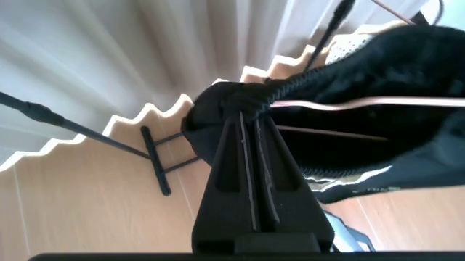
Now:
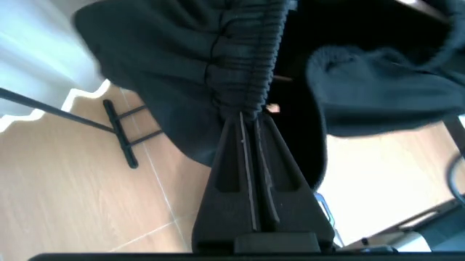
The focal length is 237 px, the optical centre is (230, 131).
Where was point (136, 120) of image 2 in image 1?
[171, 147]
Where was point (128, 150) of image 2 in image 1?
[162, 177]
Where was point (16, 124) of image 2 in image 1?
[59, 147]
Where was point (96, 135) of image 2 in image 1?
[132, 160]
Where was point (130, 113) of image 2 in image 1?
[166, 140]
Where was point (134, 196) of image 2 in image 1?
[166, 225]
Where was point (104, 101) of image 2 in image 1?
[142, 127]
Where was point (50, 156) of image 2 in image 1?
[88, 179]
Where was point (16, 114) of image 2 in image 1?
[60, 138]
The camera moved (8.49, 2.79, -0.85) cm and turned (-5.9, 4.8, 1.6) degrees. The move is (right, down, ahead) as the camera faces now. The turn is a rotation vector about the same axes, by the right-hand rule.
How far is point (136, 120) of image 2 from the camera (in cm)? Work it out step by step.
Same point in image 1: (171, 147)
Lens distortion: small
Without the rotation = (171, 147) rotated by (5.9, -4.8, -1.6) degrees = (150, 125)
Disparity in x = 150 - 136 = 14 px
Pixels from centre = 150 - 230 = -80 px
Depth = (focal length · move right - pixels from centre · move ahead) / disparity = (237 · 8.49 - (-80) · (-0.85)) / 14 = (2012.13 - 68) / 14 = 1944.13 / 14 = 138.9 cm
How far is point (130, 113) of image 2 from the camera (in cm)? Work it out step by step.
Same point in image 1: (166, 140)
Lens distortion: small
Without the rotation = (166, 140) rotated by (5.9, -4.8, -1.6) degrees = (144, 118)
Disparity in x = 144 - 130 = 14 px
Pixels from centre = 144 - 230 = -86 px
Depth = (focal length · move right - pixels from centre · move ahead) / disparity = (237 · 8.49 - (-86) · (-0.85)) / 14 = (2012.13 - 73.1) / 14 = 1939.03 / 14 = 138.5 cm
